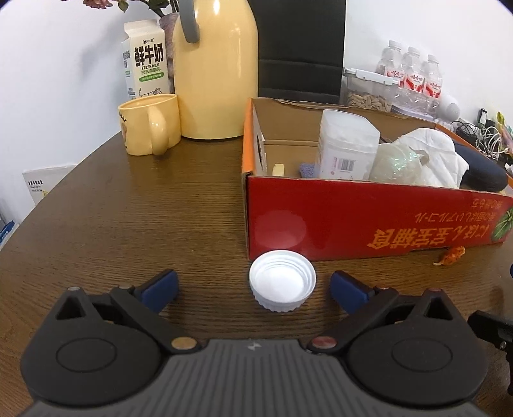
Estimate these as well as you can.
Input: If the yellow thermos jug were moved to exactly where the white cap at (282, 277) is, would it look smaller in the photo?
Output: No.
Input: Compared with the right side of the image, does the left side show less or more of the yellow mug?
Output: More.
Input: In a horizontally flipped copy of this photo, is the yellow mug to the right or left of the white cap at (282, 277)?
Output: Right.
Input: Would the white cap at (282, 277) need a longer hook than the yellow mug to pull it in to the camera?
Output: No.
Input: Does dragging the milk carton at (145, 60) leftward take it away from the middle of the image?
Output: Yes.
